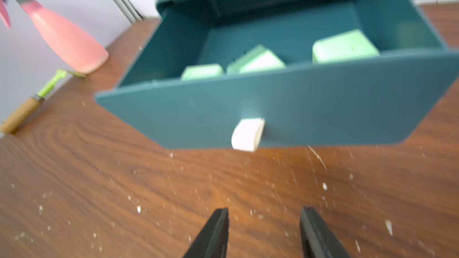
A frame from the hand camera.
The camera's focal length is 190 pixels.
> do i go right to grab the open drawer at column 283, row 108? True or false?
True
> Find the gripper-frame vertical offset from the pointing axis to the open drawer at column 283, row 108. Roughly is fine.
In the gripper's own frame, the vertical correction needed to align with the open drawer at column 283, row 108 is 5cm up.
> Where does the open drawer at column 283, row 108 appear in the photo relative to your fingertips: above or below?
In the photo, the open drawer at column 283, row 108 is above the fingertips.
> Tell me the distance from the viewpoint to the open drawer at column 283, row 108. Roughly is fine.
The z-distance from the camera to the open drawer at column 283, row 108 is 10cm.
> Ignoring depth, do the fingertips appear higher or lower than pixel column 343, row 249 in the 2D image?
In the 2D image, the fingertips appear higher than pixel column 343, row 249.
